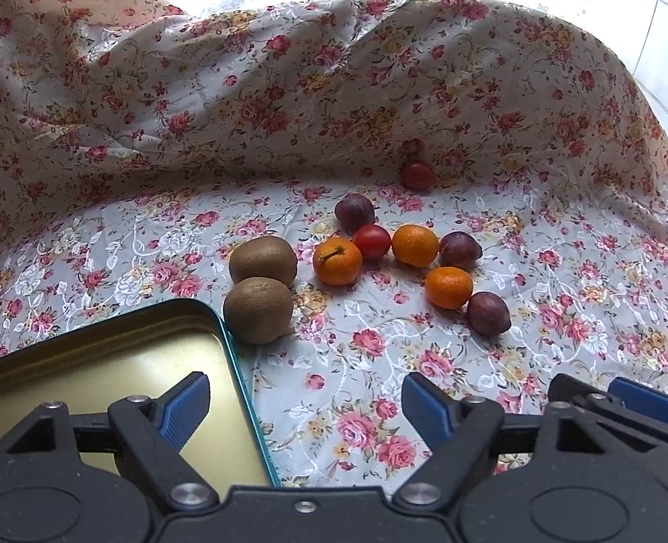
depth margin the surface at (399, 326) over the surface at (416, 483) (inches): 10.5
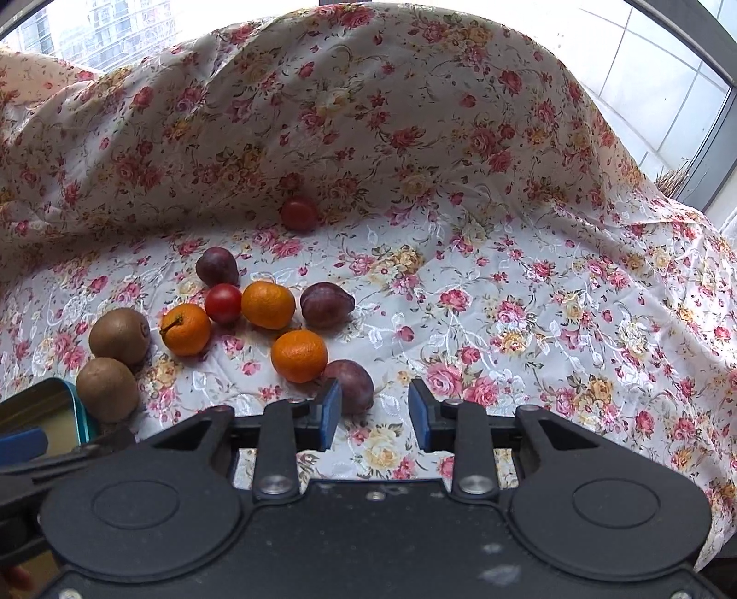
depth margin the surface at (457, 114) over the surface at (623, 426) (inches): 2.3
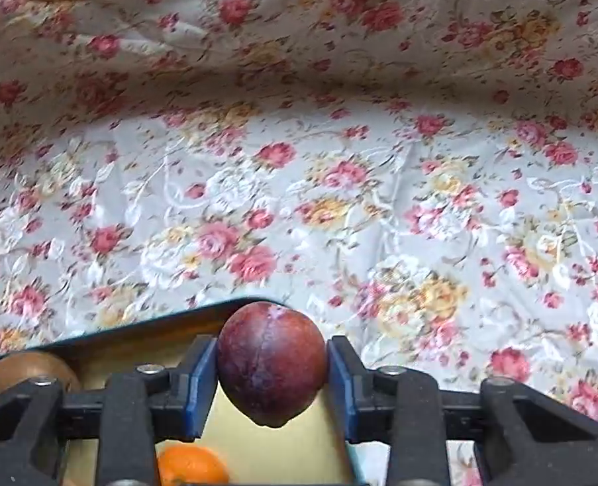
depth margin the surface at (495, 140) over the surface at (473, 402) (inches): 10.0
